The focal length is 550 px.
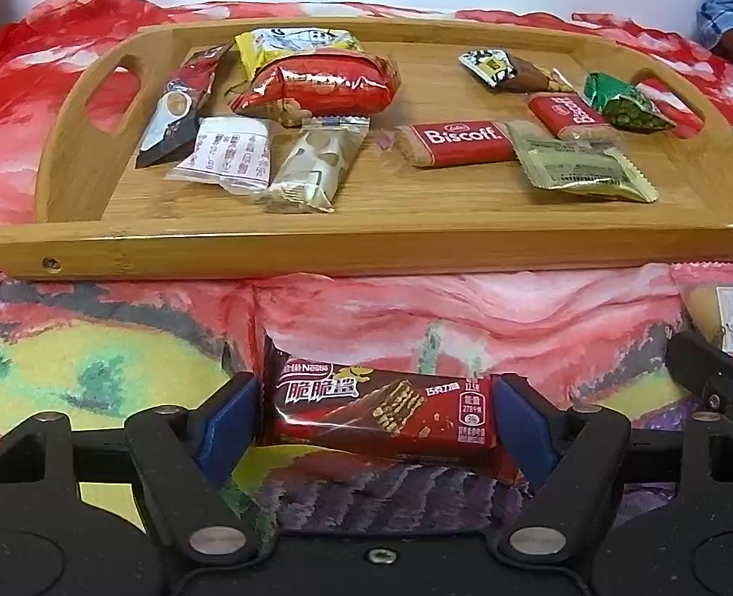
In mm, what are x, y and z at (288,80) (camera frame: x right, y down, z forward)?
(-39, -106, 252)

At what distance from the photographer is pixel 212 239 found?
188 millimetres

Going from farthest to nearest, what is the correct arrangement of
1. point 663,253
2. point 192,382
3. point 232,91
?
point 232,91 → point 663,253 → point 192,382

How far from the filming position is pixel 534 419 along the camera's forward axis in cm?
10.7

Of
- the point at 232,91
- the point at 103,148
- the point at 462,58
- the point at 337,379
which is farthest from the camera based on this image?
the point at 462,58

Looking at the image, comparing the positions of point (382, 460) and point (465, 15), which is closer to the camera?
point (382, 460)

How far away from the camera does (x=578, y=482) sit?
0.075 meters

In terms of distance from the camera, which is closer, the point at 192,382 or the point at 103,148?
the point at 192,382

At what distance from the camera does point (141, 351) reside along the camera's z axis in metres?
0.184

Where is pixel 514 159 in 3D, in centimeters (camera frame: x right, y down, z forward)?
(7.4, -6.8, 25.8)

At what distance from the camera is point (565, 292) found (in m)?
0.205

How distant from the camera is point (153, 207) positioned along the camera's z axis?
8.83 inches

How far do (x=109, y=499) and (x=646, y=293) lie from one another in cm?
21.1

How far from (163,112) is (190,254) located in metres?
0.109

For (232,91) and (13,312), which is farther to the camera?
(232,91)

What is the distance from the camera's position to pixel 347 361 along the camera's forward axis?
18.6 cm

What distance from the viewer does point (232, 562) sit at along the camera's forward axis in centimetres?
5.9

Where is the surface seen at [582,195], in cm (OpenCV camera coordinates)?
(10.1, -4.7, 23.9)

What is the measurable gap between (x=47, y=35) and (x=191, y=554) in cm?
62.6

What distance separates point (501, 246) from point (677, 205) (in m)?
0.118

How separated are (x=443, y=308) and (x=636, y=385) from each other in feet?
0.256

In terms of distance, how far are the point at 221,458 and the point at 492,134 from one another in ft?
0.708

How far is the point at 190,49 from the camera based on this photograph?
360 mm
